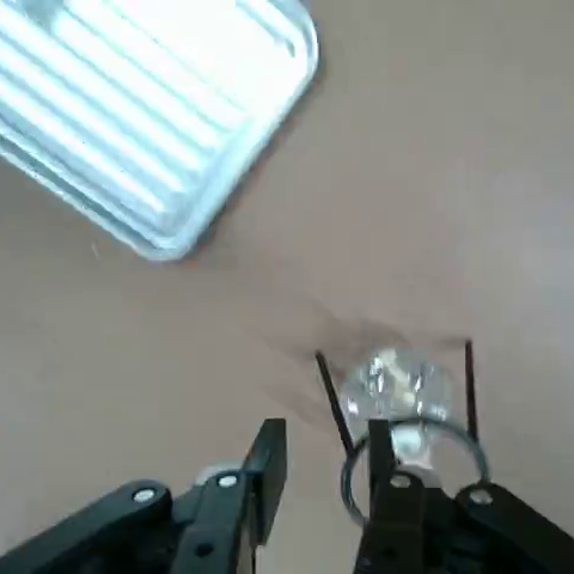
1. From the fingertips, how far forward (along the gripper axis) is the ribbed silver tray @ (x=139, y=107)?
183 mm
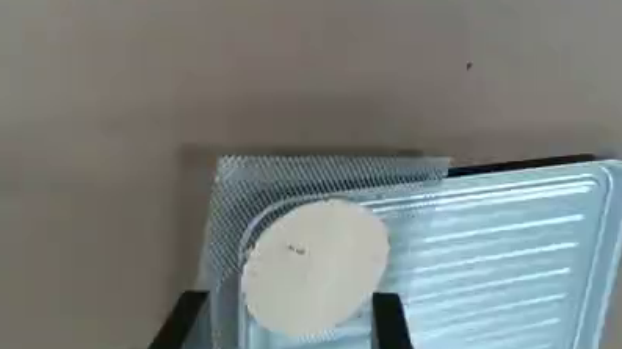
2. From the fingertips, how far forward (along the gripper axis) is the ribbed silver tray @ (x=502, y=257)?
220 mm
